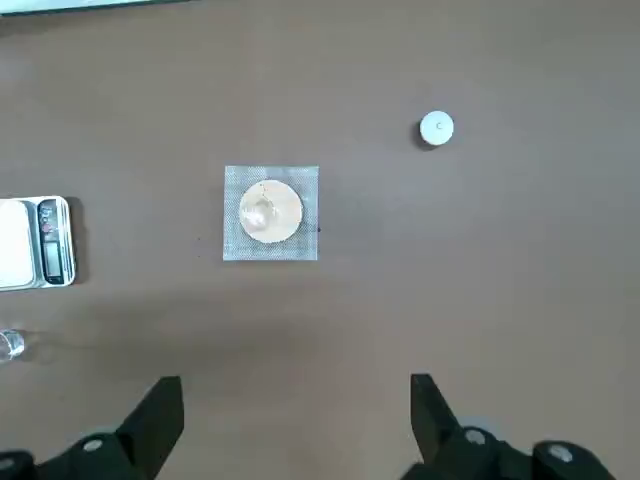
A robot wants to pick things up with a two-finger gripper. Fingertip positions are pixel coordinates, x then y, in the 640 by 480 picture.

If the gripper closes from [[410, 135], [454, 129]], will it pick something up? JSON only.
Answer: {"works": true}

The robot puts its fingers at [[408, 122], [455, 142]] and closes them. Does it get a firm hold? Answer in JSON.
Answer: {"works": true}

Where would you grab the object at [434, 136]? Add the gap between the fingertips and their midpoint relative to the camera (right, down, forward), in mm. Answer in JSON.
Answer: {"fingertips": [[418, 115], [447, 148]], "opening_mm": 71, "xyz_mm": [179, -176, 621]}

